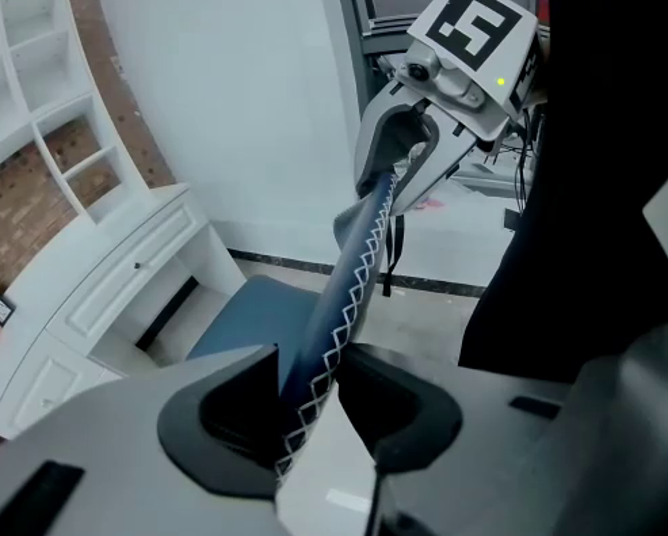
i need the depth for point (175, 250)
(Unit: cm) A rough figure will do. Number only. 56
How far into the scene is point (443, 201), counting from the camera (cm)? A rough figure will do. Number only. 84
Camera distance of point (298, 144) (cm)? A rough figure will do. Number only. 66
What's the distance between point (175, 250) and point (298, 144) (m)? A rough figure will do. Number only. 0.58
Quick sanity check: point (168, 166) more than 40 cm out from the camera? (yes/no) yes
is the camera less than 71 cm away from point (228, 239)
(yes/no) no
